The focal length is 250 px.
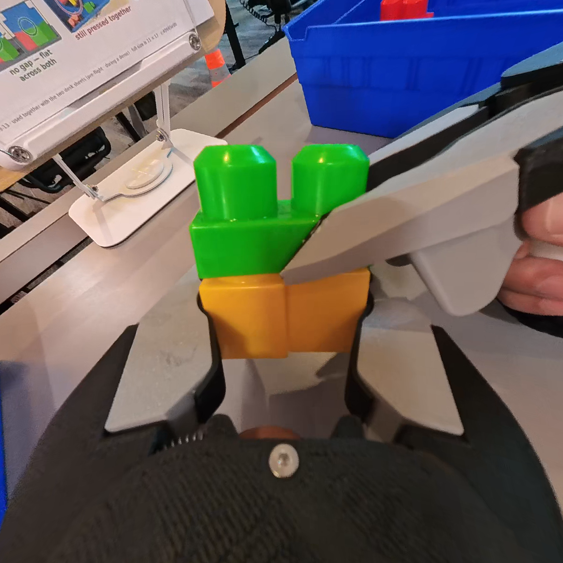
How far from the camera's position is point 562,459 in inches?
4.80

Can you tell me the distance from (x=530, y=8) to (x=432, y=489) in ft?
1.574

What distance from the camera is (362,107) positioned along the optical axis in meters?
0.279

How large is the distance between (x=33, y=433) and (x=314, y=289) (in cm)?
27.3

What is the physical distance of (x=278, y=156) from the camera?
32.8cm

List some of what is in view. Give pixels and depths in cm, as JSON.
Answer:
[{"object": "yellow block", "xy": [249, 313], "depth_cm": 9.6}, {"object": "green two-stud block", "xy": [243, 241], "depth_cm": 8.5}, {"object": "white sign stand", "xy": [126, 193], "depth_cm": 36.0}, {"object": "red block", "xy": [405, 4], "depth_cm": 28.6}, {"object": "blue bin", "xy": [392, 82], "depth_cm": 23.9}]

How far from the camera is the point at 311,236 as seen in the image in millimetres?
80

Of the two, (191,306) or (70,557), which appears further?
(191,306)

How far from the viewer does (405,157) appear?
0.345ft

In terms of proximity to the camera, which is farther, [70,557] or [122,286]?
[122,286]

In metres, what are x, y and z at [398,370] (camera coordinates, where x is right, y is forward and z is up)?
(0.034, 0.071, -0.025)

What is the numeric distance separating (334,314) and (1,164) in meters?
0.286

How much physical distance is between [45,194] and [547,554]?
3299 mm

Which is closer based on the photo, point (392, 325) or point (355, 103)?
point (392, 325)

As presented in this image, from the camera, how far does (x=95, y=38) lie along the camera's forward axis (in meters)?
0.218

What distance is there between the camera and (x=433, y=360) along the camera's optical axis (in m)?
0.074

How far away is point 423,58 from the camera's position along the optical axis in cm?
20.9

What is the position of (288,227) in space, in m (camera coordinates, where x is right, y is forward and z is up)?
(0.003, 0.083, 0.018)
